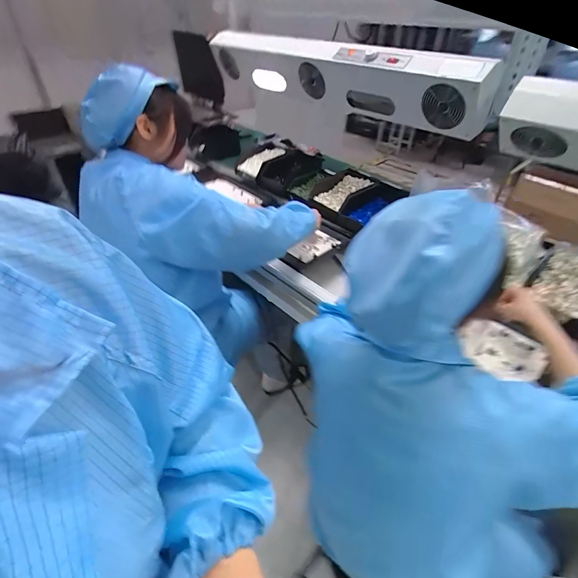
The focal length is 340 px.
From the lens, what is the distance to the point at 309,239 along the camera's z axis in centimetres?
109.9

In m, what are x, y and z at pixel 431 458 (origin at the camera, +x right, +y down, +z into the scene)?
(0.197, 0.233, 0.466)

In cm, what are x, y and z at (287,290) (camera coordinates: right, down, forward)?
(-0.5, 0.5, 98.7)

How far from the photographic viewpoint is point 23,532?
14.4 centimetres

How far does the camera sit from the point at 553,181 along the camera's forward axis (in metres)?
1.619

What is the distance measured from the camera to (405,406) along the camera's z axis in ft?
1.518

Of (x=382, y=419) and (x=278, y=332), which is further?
(x=278, y=332)

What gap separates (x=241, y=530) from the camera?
288mm

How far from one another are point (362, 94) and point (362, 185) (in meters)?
0.341

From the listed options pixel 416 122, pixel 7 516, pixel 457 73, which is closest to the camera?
pixel 7 516

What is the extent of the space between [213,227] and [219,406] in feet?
1.645

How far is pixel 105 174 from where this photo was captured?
761 millimetres

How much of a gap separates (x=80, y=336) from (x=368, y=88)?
94.4 cm

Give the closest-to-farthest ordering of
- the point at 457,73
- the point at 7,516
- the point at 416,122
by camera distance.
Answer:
the point at 7,516
the point at 457,73
the point at 416,122

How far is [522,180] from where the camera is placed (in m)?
1.764

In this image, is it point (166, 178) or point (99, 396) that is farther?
point (166, 178)

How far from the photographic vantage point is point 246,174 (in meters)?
1.348

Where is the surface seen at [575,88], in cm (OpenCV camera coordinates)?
(51.4, -35.9, 60.6)

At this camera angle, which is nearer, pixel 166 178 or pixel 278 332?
pixel 166 178

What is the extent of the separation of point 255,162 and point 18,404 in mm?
1265

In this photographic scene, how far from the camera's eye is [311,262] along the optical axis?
1024mm

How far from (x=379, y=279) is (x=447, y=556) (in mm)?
412

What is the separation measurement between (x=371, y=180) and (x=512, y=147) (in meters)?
0.472
